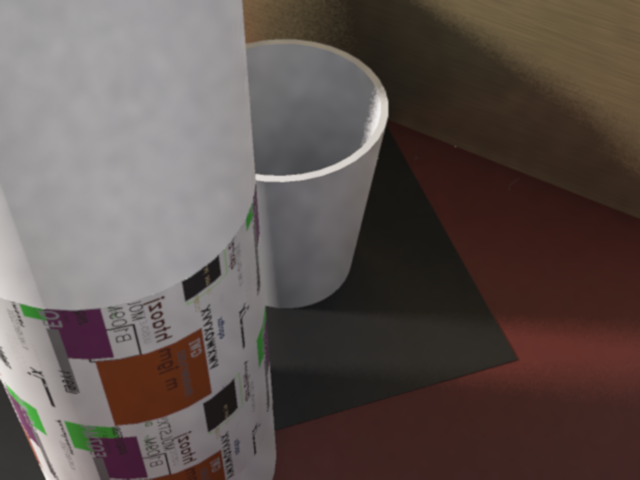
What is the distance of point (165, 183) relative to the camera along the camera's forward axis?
0.739ft

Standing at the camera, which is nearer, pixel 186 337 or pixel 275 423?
pixel 186 337

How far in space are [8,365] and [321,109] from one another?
199mm

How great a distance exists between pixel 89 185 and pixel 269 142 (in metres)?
0.236

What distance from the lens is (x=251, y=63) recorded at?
16.47 inches

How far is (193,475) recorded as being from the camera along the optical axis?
322mm

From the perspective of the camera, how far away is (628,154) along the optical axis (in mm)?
432

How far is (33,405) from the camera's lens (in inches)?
11.49

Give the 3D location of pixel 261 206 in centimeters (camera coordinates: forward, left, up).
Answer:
(37.6, 2.2, 1.3)

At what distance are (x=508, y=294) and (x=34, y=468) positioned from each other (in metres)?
0.216

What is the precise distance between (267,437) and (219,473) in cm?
3.2

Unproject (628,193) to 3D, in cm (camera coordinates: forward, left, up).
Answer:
(46.0, -14.4, 2.2)

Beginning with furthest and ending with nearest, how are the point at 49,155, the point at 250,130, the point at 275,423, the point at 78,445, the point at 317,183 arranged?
the point at 275,423
the point at 317,183
the point at 78,445
the point at 250,130
the point at 49,155

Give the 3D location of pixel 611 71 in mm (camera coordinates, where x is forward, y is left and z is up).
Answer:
(388, -115, 66)

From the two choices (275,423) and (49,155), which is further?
(275,423)

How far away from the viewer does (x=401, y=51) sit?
456 millimetres

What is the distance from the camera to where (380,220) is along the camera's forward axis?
0.475 m

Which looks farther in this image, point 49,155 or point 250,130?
point 250,130

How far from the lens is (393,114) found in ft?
1.686

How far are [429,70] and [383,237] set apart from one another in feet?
0.265

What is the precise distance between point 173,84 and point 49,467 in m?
0.172

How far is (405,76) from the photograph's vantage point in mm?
474

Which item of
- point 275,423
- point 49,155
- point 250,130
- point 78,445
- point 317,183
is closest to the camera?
point 49,155
